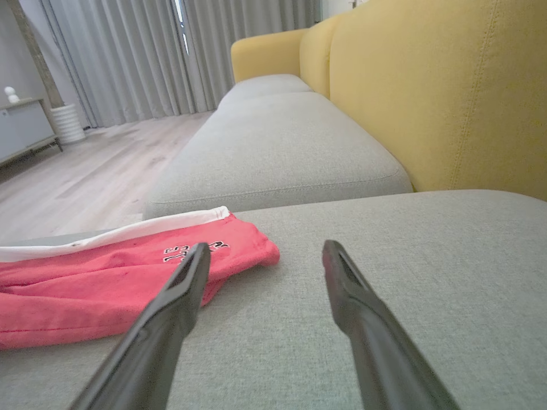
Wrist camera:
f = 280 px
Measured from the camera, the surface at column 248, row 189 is 0.552m away.
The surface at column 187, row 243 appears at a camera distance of 0.299m.
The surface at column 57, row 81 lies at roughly 3.044m from the camera.
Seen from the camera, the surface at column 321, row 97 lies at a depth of 1.276m.
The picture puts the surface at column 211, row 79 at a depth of 3.357m.
